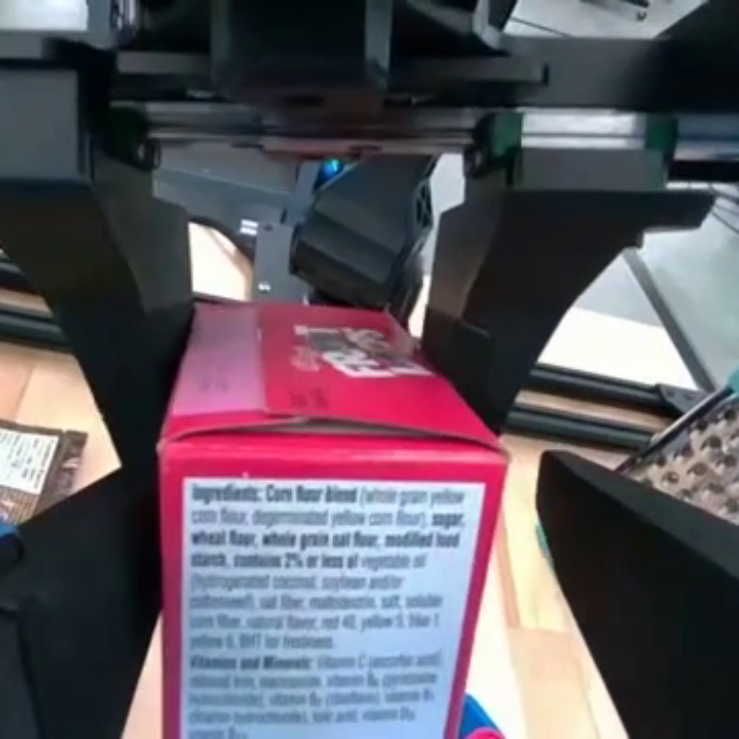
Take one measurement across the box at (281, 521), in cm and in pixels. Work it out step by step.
True size ≈ 4.2 cm
Opposite edges: (163, 521), (495, 521)
Apparent size = 495 - 163 = 332 px
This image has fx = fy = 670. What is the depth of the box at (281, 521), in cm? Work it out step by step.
Depth = focal length × true size / apparent size = 670 × 4.2 / 332 = 8.5 cm
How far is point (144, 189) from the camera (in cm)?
11.6
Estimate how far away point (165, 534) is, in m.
0.082
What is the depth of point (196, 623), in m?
0.086
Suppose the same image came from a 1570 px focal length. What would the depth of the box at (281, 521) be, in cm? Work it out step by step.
Depth = focal length × true size / apparent size = 1570 × 4.2 / 332 = 19.9 cm
